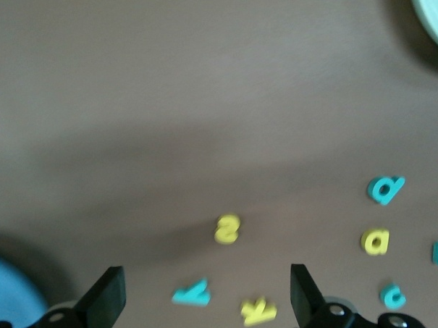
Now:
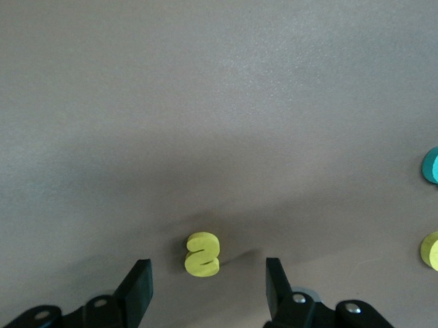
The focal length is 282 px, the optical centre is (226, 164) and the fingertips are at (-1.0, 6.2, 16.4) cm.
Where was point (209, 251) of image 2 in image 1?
[232, 225]
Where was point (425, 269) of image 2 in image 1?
[361, 252]
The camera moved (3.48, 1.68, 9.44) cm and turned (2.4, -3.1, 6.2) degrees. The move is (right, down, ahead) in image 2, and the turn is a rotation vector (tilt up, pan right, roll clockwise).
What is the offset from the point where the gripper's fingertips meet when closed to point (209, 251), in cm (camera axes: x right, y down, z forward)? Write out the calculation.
Match in image 1: (232, 225)
Lens distortion: small
Corrected for the turn = (232, 225) rotated by (-2.4, 3.1, -6.2) degrees = (255, 236)
Parallax in x = 255 - 209 = 46 px
Pixels from centre = 255 - 226 = 29 px
Depth = (focal length * move right - pixels from centre * move ahead) / parallax = (282 * 3.48 - 29 * 9.44) / 46 = (981.36 - 273.76) / 46 = 707.6 / 46 = 15.4 cm
Right of the camera = (x - centre x) * depth / focal length = (209 - 226) * 15.4 / 282 = -0.9 cm
Down from the camera = (y - centre y) * depth / focal length = (251 - 164) * 15.4 / 282 = 4.8 cm
From the fingertips = (right, down, depth) - fingertips = (-0.9, 4.8, 15.4) - (-1.0, 6.2, 16.4) = (0.1, -1.4, -1.0) cm
Between the fingers? maybe
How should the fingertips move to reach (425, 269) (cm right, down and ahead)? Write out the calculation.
Match in image 1: (361, 252)
Lens distortion: small
Corrected for the turn = (361, 252) rotated by (-2.4, 3.1, -6.2) degrees = (392, 251)
Parallax in x = 392 - 425 = -33 px
Pixels from centre = 392 - 226 = 166 px
Depth = (focal length * move right - pixels from centre * move ahead) / parallax = (282 * 3.48 - 166 * 9.44) / (-33) = (981.36 - 1567.04) / (-33) = -585.68 / (-33) = 17.7 cm
Right of the camera ≈ 12.6 cm
Down from the camera ≈ 6.7 cm
From the fingertips = (right, down, depth) - fingertips = (12.6, 6.7, 17.7) - (-1.0, 6.2, 16.4) = (13.6, 0.5, 1.3) cm
Between the fingers? no
